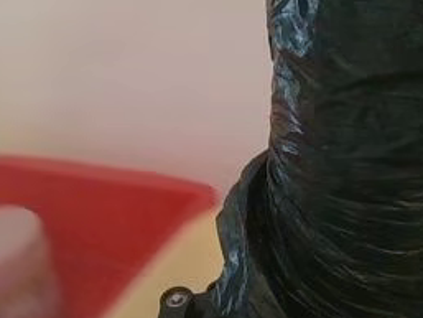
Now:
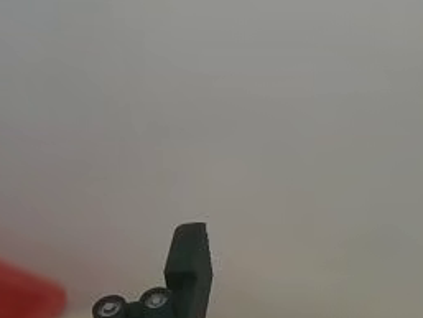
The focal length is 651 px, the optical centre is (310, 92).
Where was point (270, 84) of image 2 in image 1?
out of view
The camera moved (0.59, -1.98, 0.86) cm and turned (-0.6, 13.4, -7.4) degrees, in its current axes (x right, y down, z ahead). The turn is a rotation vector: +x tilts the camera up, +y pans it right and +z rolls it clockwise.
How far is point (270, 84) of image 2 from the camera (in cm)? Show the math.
In image 1: out of view, so can't triangulate
Depth by eye: about 32.6 cm
